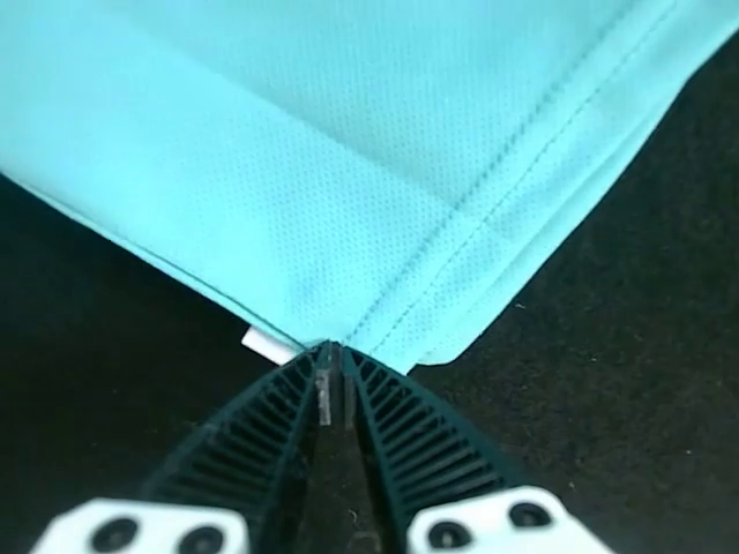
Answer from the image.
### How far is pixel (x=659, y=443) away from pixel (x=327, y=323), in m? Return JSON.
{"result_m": 0.110}

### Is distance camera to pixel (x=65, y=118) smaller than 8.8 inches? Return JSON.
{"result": true}

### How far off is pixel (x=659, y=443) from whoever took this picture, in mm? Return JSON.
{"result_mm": 162}

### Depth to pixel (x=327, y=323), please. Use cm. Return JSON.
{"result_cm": 14.4}

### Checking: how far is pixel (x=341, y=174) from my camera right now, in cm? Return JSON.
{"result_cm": 13.9}

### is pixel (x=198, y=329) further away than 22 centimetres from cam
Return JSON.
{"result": false}

